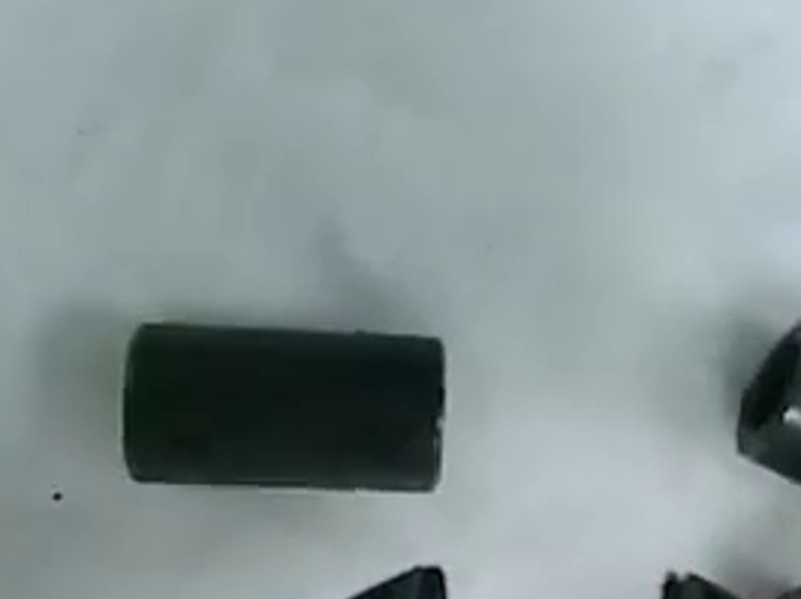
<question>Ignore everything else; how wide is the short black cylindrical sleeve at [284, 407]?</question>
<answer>About 0.017 m</answer>
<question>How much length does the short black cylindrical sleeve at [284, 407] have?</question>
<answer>About 0.034 m</answer>
